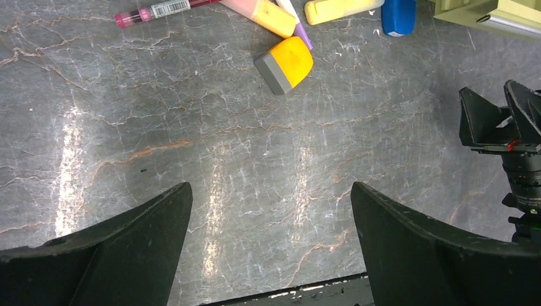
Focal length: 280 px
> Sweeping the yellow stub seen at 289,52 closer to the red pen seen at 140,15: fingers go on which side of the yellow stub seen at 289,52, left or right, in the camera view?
right
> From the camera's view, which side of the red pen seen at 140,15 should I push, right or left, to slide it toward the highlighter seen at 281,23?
left
